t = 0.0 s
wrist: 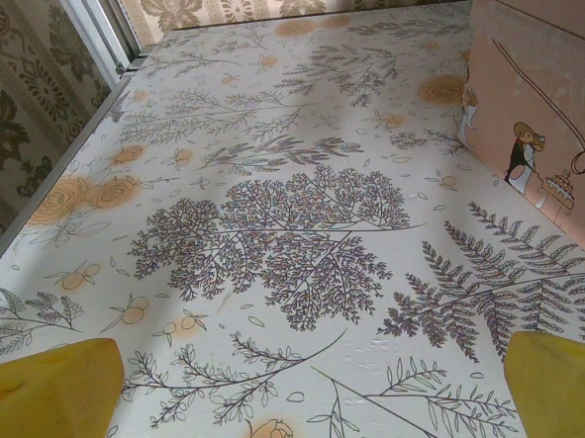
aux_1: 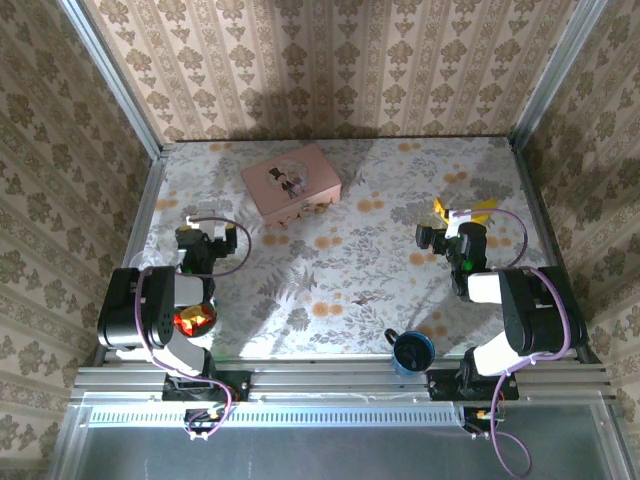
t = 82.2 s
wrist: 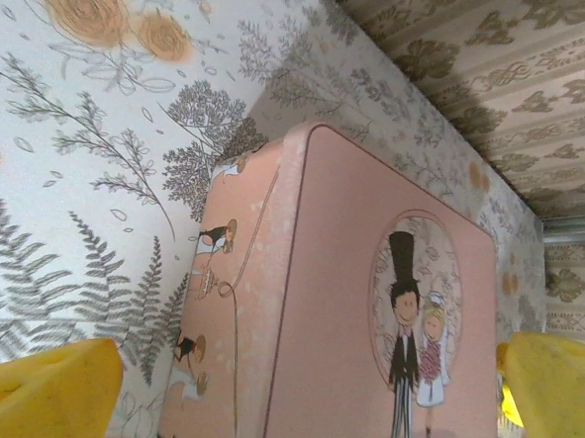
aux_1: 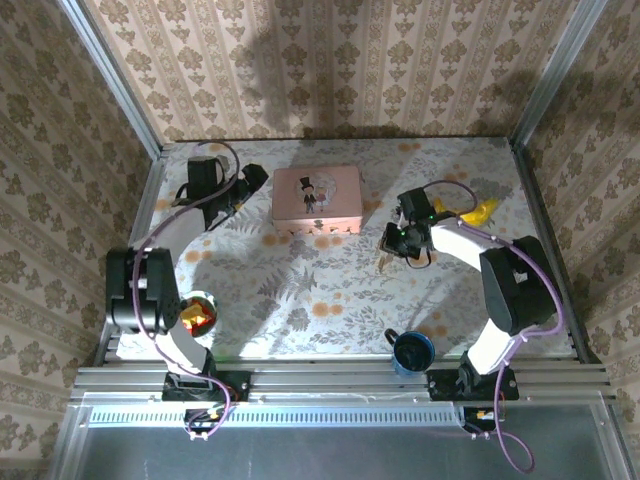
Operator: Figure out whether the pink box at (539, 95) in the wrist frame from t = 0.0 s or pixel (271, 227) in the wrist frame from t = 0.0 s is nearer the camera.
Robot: pink box at (539, 95) in the wrist frame from t = 0.0 s
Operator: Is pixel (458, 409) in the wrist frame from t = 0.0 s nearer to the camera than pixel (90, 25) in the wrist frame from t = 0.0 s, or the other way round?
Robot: pixel (458, 409) in the wrist frame from t = 0.0 s
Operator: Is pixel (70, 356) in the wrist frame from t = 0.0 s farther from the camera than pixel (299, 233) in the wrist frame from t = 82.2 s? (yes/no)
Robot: no
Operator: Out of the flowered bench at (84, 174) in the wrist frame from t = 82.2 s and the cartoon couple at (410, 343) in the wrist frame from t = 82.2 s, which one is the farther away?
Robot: cartoon couple
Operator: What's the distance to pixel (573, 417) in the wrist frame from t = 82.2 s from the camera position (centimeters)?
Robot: 7.0
